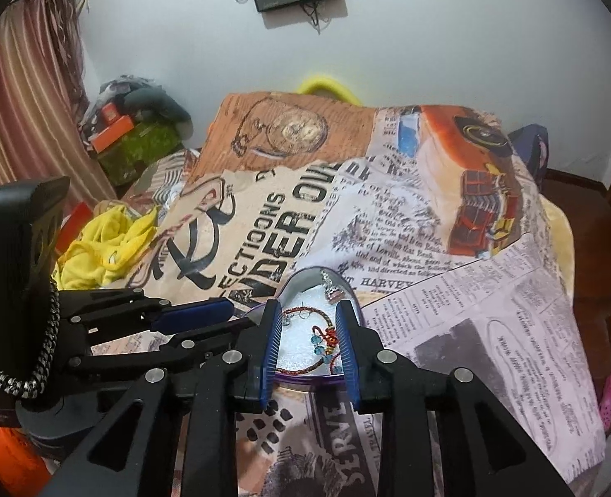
Query: What's the straight distance from the green box seen at <137, 150> over to the surface at <329, 418>?
A. 361.3 centimetres B. 164.2 centimetres
Result: B
Query: What's the straight distance from the surface at <131, 285> over to the surface at <126, 233>?
A. 20.6 centimetres B. 36.3 centimetres C. 63.9 centimetres
Result: B
Query: What's the straight distance from the surface at <303, 217> over to the surface at <101, 139>?
A. 150.4 centimetres B. 212.8 centimetres
Result: A
Query: What's the straight distance from the surface at <188, 158> over to the surface at <348, 292>?
A. 178.2 centimetres B. 95.8 centimetres
Result: B
Query: How far away from the viewer does the surface at <131, 285> sit?
A. 25.9 centimetres B. 41.1 centimetres
Result: A
